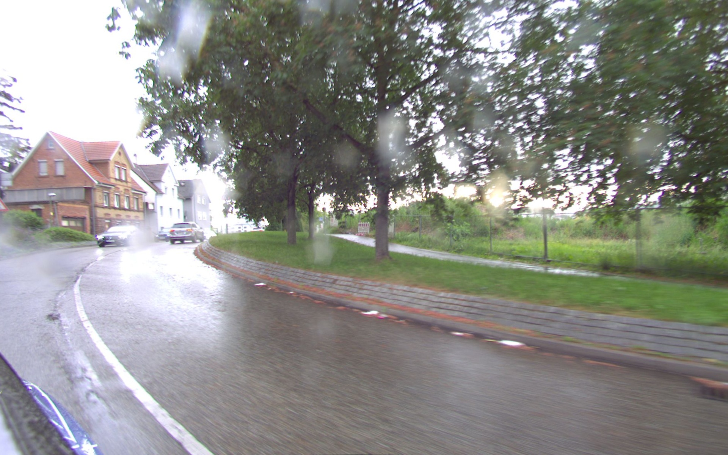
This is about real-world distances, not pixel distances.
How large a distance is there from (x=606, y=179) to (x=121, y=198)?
4478cm

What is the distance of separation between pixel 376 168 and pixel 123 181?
3972 centimetres

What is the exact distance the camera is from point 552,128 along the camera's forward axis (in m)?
8.07

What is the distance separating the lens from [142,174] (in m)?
50.9

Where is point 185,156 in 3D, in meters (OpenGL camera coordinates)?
(-7.67, 3.01, -16.76)

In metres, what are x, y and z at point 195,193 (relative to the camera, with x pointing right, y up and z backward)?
(-27.41, 5.34, -63.56)

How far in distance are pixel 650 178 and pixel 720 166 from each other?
1.56m

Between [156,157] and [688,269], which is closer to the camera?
[688,269]

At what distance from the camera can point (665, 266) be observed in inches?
444

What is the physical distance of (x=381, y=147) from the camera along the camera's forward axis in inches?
417

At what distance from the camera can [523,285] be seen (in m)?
6.19

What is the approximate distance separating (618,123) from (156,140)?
57.4 feet

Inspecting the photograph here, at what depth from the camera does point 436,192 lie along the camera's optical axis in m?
12.9

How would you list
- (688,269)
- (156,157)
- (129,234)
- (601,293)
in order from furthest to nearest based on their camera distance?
(129,234), (156,157), (688,269), (601,293)

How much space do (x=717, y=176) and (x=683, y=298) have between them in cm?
668

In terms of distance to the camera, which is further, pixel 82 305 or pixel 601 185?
pixel 601 185

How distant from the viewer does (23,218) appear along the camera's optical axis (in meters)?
28.9

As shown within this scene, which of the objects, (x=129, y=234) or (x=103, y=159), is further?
(x=103, y=159)

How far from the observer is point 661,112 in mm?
7320

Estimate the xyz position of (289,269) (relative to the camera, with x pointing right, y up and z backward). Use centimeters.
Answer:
(-181, -111, -990)

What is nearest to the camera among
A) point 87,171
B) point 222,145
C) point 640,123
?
point 640,123

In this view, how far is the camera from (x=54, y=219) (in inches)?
1218

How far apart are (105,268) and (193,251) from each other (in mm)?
7398
